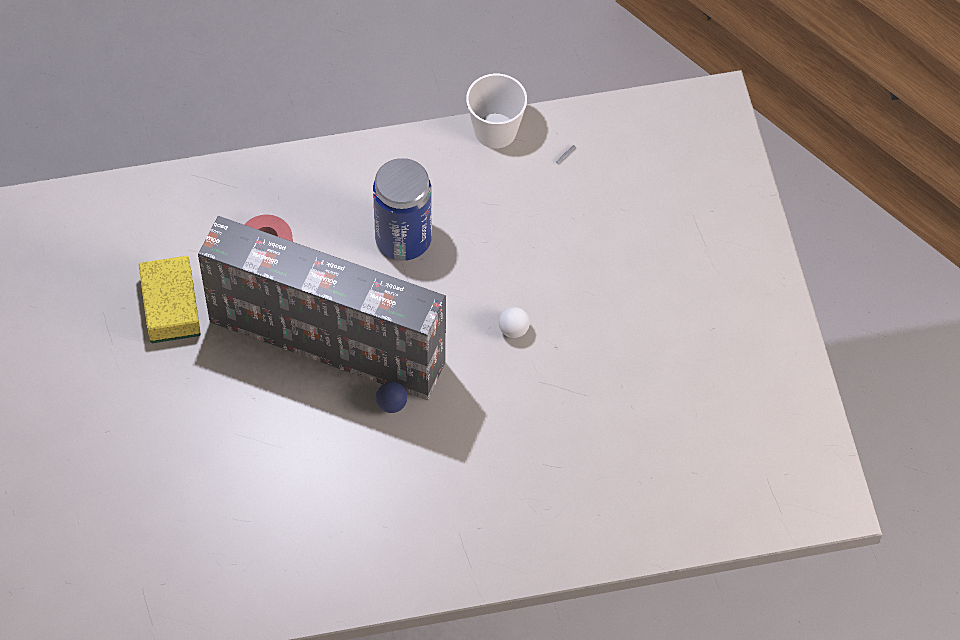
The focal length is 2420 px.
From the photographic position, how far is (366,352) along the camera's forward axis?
3.02 meters

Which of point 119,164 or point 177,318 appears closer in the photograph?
point 177,318

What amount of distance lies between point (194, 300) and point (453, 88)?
4.517 ft

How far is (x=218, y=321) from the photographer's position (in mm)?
3108

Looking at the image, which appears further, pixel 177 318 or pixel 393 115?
pixel 393 115

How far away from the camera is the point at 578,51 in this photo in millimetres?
4416

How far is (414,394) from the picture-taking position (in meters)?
3.07

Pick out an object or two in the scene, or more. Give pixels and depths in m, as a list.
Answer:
- cup [496, 109]: 3.271 m
- ball [514, 322]: 3.084 m

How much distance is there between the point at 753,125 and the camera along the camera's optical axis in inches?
129.09

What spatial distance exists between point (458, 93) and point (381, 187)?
133.8 centimetres

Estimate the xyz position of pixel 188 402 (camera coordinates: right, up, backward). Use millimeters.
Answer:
(-368, -104, -3064)

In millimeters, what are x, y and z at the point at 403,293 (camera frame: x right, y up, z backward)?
(-93, 32, -2945)

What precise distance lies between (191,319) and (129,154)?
1.28 meters

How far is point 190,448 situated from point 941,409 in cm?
154.0

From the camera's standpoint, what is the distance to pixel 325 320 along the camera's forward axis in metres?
2.99

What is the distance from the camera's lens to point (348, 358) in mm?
3054

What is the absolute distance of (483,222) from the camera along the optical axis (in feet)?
10.49

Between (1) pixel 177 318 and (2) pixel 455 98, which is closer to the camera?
(1) pixel 177 318
